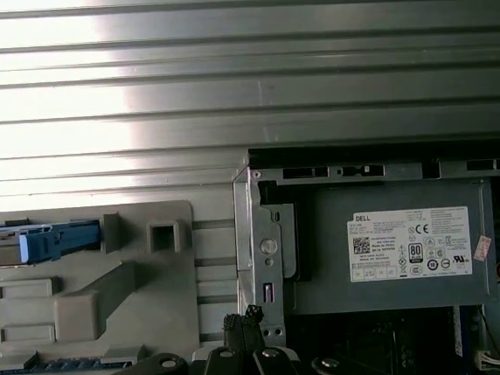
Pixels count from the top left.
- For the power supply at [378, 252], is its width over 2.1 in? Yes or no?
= yes
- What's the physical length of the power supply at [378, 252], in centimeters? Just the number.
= 11.4
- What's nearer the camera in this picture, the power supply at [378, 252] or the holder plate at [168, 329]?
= power supply
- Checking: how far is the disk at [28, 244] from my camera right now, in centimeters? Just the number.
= 20.2
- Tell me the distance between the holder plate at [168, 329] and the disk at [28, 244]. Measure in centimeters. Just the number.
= 19.9
